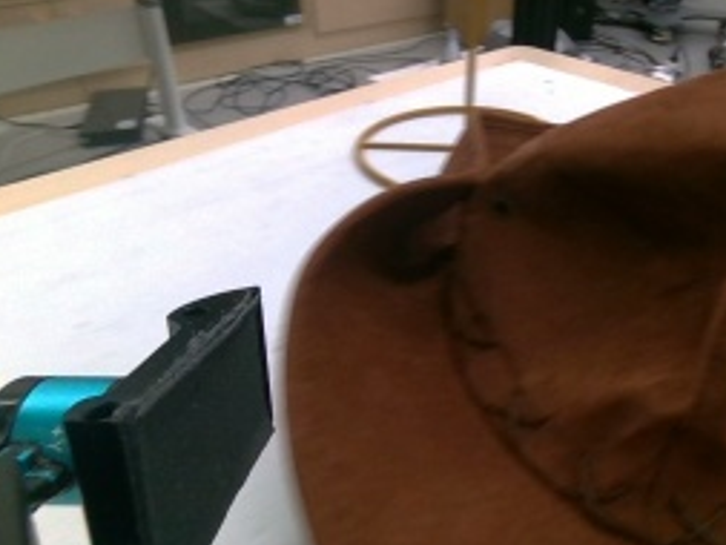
From where the picture was taken, the surface at column 661, row 391 is about 17.3 cm away.
Of the surface at column 99, row 98 and the surface at column 612, row 202, the shallower in depth is the surface at column 612, row 202.
The camera's distance to the surface at column 319, row 334 comes out to 18.8 cm.
Looking at the surface at column 365, row 305 and the surface at column 391, row 159, the one further back is the surface at column 391, row 159.
The surface at column 667, row 196 sits 18.4 cm from the camera.
The distance separating the surface at column 612, row 202 and the surface at column 667, row 196 is roughly 2.0 cm.
